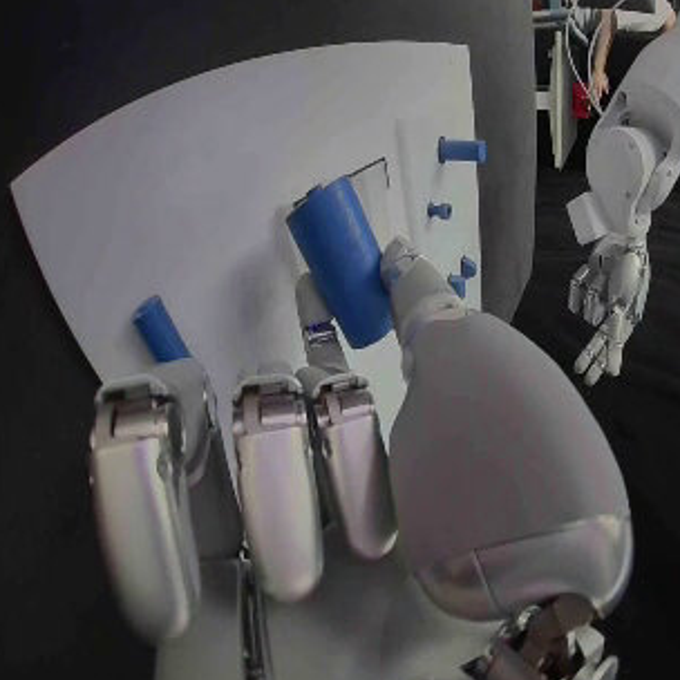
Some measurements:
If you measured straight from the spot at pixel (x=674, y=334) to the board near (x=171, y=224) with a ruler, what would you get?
58.6 inches.

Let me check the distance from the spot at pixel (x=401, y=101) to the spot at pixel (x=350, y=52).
2.3 inches.

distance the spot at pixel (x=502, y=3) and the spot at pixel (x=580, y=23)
38.6 inches.

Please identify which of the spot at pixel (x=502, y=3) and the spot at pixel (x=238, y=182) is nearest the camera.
The spot at pixel (x=238, y=182).

